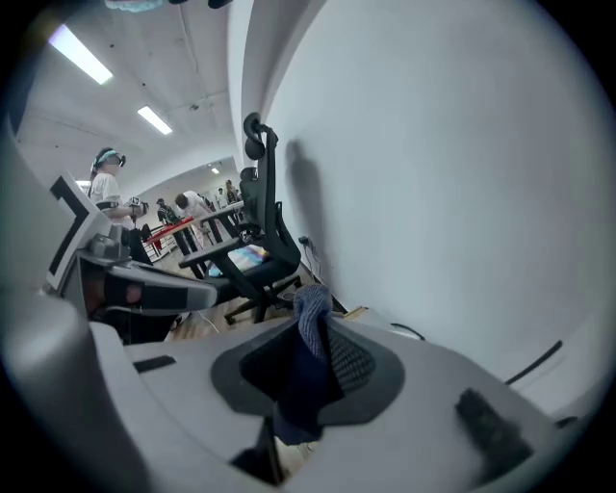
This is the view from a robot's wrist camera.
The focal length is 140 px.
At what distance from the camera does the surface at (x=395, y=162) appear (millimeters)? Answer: Depth: 261 mm.
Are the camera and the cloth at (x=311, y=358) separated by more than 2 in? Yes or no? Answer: yes
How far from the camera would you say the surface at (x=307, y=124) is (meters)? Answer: About 0.489 m from the camera.
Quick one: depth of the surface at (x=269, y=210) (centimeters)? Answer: The camera is 58.7 cm from the surface at (x=269, y=210).
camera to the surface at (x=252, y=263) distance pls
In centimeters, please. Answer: 68.3 cm.
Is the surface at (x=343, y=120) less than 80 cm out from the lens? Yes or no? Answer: yes
